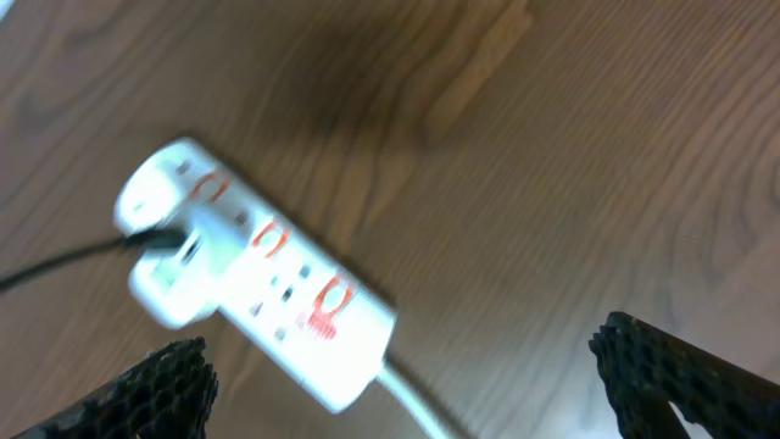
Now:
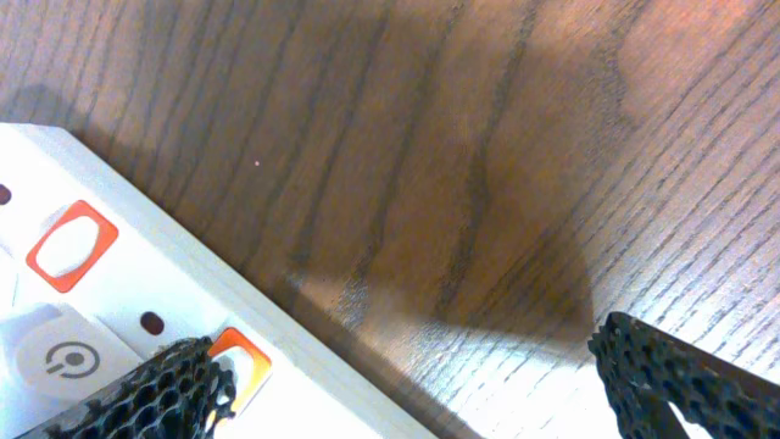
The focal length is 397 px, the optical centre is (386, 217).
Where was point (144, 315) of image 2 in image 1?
[240, 216]
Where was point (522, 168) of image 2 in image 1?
[394, 164]
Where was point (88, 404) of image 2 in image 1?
on the gripper
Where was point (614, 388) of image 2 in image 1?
on the gripper
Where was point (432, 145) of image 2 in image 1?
[360, 155]
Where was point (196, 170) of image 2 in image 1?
[261, 165]
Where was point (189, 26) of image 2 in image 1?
[265, 107]
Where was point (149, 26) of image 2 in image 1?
[247, 106]
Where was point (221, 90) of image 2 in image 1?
[276, 133]
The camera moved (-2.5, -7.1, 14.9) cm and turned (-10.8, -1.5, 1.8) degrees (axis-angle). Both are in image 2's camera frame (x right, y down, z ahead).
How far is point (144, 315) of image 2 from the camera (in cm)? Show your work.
In image 1: (240, 216)
Lens distortion: small
Corrected for the turn = (240, 216) rotated by (10.8, 1.5, -1.8) degrees = (248, 145)
Parallax in y = 145 - 315 = -170 px
Pixels from centre = 145 - 217 = -72 px
Depth = (focal length * move down - pixels from centre * move ahead) / parallax = (397 * (-7.1) - (-72) * 14.9) / (-170) = (-2818.7 - (-1072.8)) / (-170) = -1745.9 / (-170) = 10.3 cm
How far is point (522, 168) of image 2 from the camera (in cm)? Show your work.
In image 1: (394, 164)
Lens distortion: small
Corrected for the turn = (394, 164) rotated by (10.8, 1.5, -1.8) degrees = (402, 84)
Parallax in x = 402 - 522 = -120 px
Pixels from centre = 402 - 386 = 16 px
Depth = (focal length * move right - pixels from centre * move ahead) / parallax = (397 * (-2.5) - 16 * 14.9) / (-120) = (-992.5 - 238.4) / (-120) = -1230.9 / (-120) = 10.3 cm
